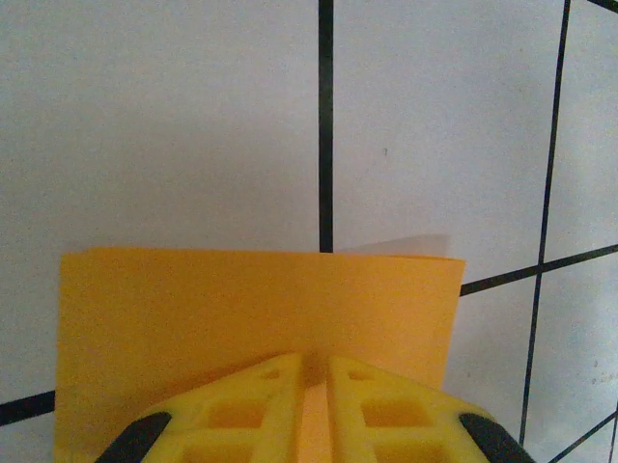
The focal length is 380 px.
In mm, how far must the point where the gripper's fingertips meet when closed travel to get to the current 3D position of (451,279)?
52

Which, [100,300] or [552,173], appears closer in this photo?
[100,300]

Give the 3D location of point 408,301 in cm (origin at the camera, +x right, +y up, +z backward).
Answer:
(2.8, -1.9, -10.7)

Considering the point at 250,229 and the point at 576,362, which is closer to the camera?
the point at 250,229

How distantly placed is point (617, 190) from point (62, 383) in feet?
0.72

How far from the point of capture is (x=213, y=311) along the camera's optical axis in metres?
0.08

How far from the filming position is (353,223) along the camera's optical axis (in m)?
0.10

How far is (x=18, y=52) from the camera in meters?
0.06

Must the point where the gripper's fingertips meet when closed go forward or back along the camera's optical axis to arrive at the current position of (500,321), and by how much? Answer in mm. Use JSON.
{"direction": "forward", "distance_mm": 45}

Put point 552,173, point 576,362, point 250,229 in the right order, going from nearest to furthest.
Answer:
point 250,229
point 552,173
point 576,362

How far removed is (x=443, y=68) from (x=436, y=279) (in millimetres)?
59

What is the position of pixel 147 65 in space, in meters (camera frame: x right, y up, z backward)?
(-0.028, 0.030, -0.067)

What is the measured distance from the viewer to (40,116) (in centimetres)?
6.0

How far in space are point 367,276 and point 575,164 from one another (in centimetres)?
11.3

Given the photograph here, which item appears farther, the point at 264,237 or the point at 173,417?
the point at 264,237

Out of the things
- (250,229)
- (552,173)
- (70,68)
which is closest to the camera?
(70,68)

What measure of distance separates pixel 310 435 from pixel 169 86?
0.282 feet

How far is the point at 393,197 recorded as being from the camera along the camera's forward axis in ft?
0.34

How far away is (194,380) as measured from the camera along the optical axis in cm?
7.8

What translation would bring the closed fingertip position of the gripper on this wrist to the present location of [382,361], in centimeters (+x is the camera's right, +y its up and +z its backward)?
(2.0, -0.1, -1.2)

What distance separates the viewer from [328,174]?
91mm

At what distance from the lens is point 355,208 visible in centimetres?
9.6

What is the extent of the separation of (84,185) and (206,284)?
28 mm

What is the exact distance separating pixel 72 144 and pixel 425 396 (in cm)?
7.6

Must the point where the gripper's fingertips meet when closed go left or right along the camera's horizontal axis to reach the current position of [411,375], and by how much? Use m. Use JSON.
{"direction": "right", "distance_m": 0.030}

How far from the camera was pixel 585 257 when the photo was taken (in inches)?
6.57

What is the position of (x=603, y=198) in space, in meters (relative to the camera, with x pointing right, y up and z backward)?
(0.130, 0.016, -0.166)
